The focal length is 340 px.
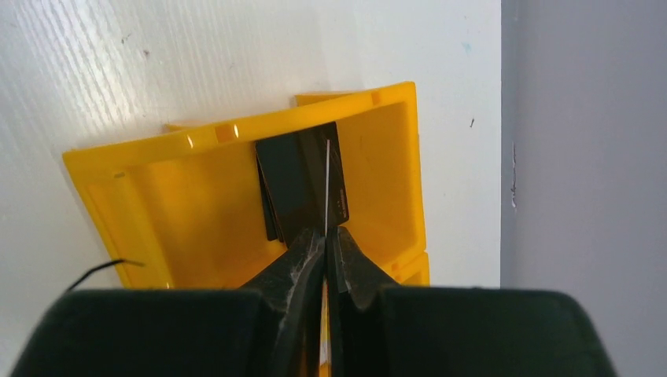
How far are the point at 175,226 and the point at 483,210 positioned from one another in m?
0.38

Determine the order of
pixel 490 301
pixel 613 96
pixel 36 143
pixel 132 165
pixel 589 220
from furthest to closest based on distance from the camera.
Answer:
pixel 589 220 > pixel 613 96 > pixel 36 143 > pixel 132 165 > pixel 490 301

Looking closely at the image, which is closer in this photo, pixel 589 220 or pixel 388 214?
pixel 388 214

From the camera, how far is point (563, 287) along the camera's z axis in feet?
1.59

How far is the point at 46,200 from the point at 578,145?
51.8cm

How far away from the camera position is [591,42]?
37.5 cm

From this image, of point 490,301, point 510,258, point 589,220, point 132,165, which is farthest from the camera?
point 510,258

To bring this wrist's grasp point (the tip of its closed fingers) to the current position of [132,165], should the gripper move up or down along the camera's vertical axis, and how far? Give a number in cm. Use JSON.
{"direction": "up", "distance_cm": 2.7}

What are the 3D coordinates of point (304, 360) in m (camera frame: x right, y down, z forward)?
(-0.005, 0.032, 0.061)

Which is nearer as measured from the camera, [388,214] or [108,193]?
[108,193]

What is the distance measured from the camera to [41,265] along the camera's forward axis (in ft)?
0.56

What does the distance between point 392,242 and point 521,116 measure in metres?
0.33

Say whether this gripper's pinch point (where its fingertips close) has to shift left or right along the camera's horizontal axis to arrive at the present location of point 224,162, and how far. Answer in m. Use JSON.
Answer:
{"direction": "left", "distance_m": 0.066}

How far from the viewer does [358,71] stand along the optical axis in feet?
0.91

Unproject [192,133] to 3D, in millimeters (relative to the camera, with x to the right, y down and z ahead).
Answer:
(-54, -21, 132)

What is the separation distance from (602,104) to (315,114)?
394mm

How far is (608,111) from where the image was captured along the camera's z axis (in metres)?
0.38

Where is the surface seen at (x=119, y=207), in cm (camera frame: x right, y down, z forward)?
(-9.5, 0.9, 15.1)

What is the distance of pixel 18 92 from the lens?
0.15m

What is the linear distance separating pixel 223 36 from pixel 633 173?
455 mm

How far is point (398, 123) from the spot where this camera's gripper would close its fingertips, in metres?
0.10

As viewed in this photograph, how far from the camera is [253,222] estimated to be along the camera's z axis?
23.8 centimetres

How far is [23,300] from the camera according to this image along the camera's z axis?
0.17m

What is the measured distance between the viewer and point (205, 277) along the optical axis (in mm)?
223

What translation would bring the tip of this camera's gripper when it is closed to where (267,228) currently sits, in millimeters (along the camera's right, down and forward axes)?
(-43, 11, 95)

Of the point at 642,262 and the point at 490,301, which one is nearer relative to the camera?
the point at 490,301

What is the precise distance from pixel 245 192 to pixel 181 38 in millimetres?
101
